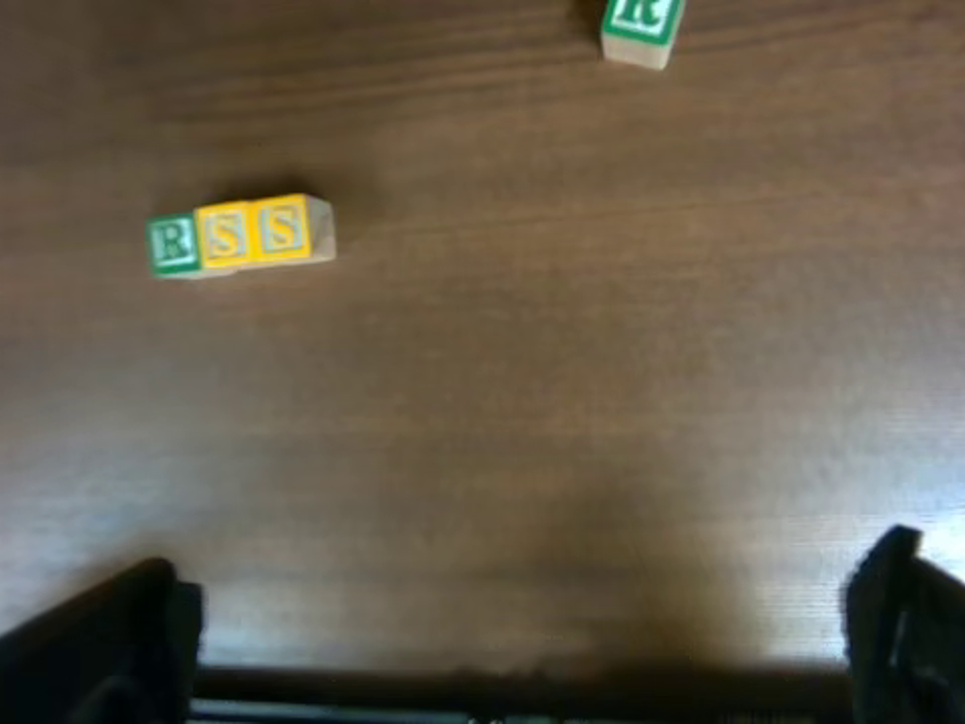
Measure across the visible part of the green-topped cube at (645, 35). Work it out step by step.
Physical size ≈ 3.0 cm
Edge pixels: (604, 35), (674, 35)
Size in the image = 674 - 604 = 70 px
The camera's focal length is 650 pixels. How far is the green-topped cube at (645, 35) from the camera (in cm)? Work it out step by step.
Depth = focal length * physical size / size in the image = 650 * 3.0 / 70 = 27.9 cm
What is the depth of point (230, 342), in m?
0.369
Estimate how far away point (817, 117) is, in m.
0.297
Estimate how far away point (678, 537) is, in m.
0.329
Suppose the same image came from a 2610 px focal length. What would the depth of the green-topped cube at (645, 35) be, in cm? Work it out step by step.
Depth = focal length * physical size / size in the image = 2610 * 3.0 / 70 = 111.9 cm
